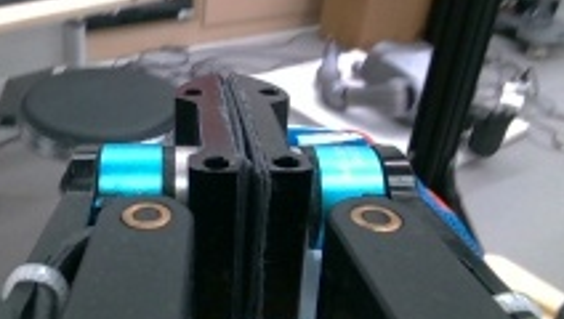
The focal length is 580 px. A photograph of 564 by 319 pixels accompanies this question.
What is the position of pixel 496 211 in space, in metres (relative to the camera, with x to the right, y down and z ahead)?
(0.640, 0.151, 1.949)

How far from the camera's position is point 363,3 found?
2.828 m

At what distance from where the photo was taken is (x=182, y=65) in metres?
2.597

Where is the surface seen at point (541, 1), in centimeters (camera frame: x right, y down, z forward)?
(146.2, -92.0, 356.4)

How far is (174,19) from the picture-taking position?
2698mm

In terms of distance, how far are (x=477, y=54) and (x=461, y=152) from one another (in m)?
0.938

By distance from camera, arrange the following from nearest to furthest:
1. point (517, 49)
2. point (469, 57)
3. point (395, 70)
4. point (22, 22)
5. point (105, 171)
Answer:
1. point (105, 171)
2. point (22, 22)
3. point (469, 57)
4. point (395, 70)
5. point (517, 49)

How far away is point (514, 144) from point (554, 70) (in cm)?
96.9

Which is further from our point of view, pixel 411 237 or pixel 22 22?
pixel 22 22

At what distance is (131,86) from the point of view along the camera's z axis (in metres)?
1.093

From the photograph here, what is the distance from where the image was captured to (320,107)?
7.647 ft

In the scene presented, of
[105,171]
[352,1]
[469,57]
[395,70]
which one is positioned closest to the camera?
[105,171]

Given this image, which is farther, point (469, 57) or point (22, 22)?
point (469, 57)

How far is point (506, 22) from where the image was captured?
11.485 ft

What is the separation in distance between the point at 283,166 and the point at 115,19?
259.9cm

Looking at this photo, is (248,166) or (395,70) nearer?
(248,166)

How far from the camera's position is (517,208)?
6.481 feet

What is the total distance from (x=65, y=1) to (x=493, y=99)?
1.908 meters

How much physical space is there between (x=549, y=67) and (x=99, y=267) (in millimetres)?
3367

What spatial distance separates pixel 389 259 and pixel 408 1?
3.080 metres

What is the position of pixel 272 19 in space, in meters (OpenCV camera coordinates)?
(-0.054, -0.742, 3.061)

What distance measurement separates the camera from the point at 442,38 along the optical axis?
129.1 centimetres

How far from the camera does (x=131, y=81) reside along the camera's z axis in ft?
3.631
